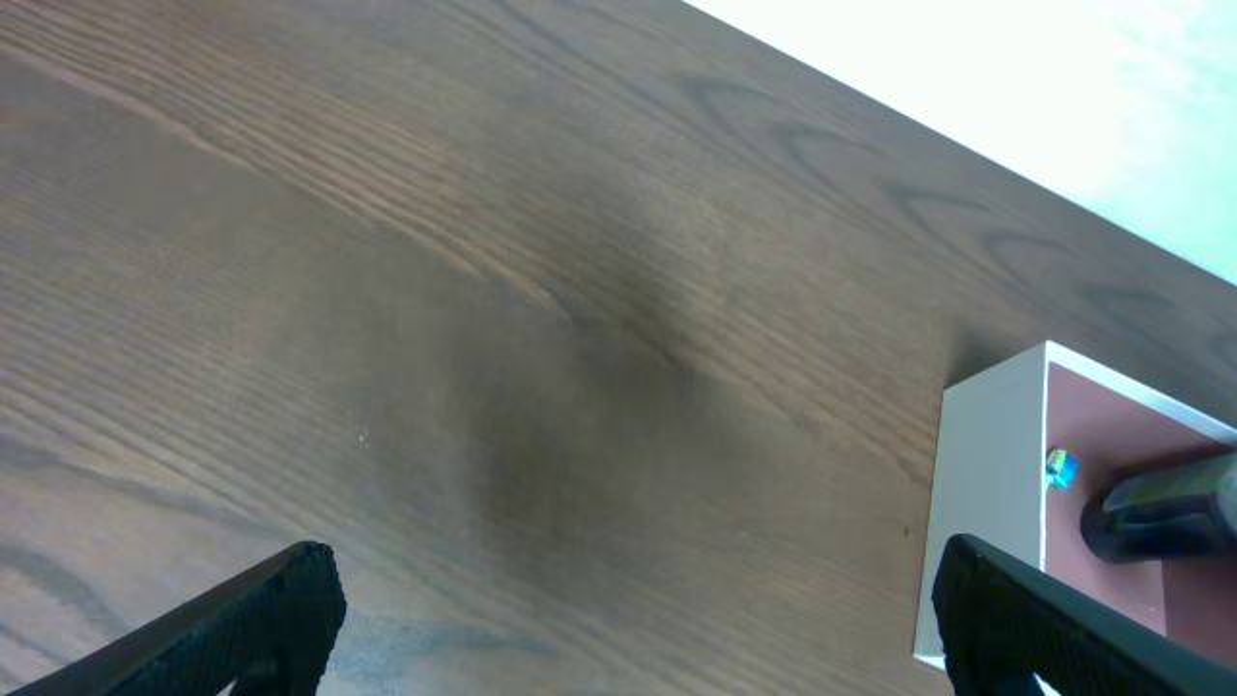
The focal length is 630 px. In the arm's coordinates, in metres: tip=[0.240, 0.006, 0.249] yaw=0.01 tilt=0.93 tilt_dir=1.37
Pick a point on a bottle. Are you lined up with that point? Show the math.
Bottle: pixel (1166, 515)
Going straight down, the gripper lands at: (480, 624)
Error right in the image ≈ 0.387 m
Error up in the image ≈ 0.063 m
Image right, in the arm's axes = (cos(yaw), sin(yaw)) = (cos(0.01), sin(0.01)) = (1.000, 0.010)
Image up, in the arm's axes = (-sin(yaw), cos(yaw)) = (-0.010, 1.000)
Move = error right × image right + error up × image up = 0.387 × (1.000, 0.010) + 0.063 × (-0.010, 1.000) = (0.386, 0.067) m
New position = tip + move = (0.240, 0.006) + (0.386, 0.067) = (0.626, 0.073) m
Distance to move = √(0.386² + 0.067²) = 0.392 m
Lined up (within 0.02 m)? 0.392 ≥ 0.02, so no
